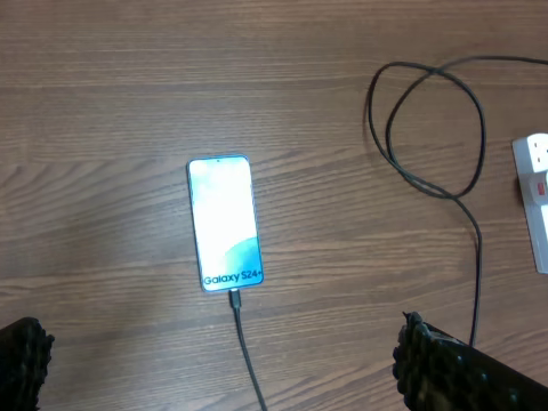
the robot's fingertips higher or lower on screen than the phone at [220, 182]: lower
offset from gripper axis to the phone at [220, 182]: left by 6 millimeters, down by 98 millimeters
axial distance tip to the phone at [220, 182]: 343 millimeters
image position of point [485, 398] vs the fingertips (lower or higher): lower
